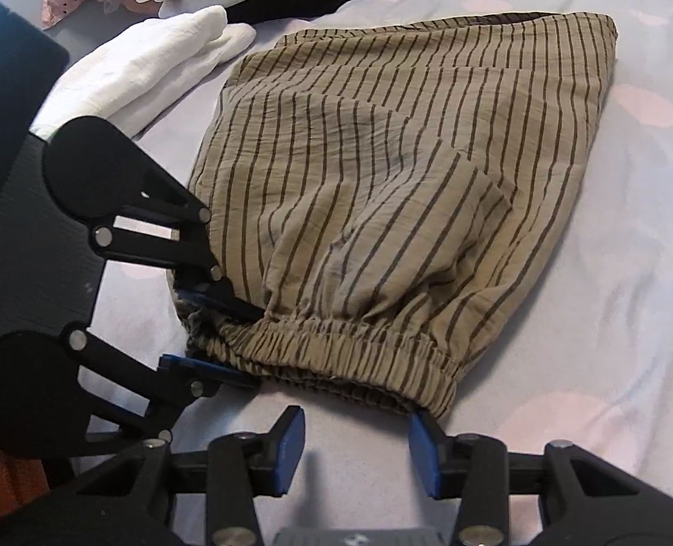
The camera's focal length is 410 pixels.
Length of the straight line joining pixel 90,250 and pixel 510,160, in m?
Roughly 0.237 m
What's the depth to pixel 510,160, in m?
Roughly 0.251 m
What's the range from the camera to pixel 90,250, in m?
Roughly 0.141 m
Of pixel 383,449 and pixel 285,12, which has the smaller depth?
Pixel 383,449
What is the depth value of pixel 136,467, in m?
Roughly 0.079 m
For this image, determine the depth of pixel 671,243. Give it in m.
Roughly 0.226 m
